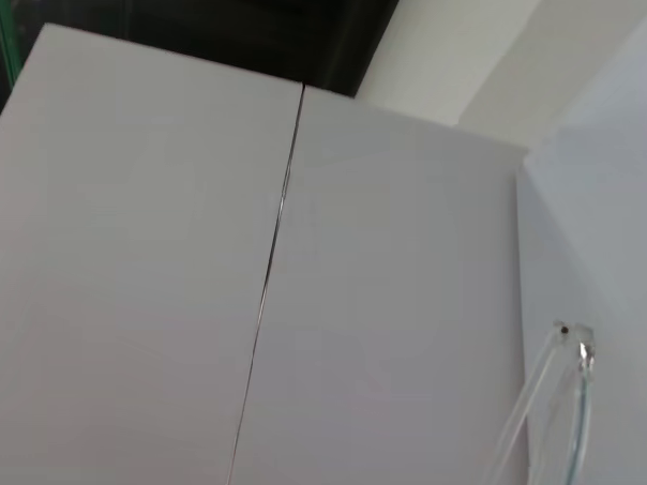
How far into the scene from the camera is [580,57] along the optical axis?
40.99 inches

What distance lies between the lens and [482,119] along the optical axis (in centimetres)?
137.3

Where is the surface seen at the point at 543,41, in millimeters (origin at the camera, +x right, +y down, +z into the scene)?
(393, -360, 1167)

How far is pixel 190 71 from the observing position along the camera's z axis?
0.893 m

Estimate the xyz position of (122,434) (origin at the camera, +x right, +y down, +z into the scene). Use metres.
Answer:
(-0.217, 0.207, 0.706)

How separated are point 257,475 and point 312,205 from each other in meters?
0.343

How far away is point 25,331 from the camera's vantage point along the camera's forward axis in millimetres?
725

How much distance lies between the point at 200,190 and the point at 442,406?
40.5 centimetres

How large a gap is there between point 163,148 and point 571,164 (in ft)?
1.704

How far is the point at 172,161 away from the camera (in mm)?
837

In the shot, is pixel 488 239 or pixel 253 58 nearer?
pixel 488 239

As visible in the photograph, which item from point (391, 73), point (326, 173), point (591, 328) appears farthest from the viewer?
point (391, 73)

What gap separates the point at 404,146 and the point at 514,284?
9.80 inches

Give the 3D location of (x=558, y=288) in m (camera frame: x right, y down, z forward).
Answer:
(0.285, 0.056, 0.787)

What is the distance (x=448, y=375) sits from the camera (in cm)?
80.7

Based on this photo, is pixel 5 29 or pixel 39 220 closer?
pixel 39 220

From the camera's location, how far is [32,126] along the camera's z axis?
813mm

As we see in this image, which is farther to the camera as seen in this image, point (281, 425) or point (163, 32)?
point (163, 32)

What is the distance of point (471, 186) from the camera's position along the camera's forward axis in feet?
3.076

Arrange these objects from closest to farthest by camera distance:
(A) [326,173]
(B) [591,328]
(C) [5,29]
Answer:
(B) [591,328] → (A) [326,173] → (C) [5,29]

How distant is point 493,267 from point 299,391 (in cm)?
32.3

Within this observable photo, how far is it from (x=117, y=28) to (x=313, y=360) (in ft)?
10.154

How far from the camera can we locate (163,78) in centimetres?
87.9
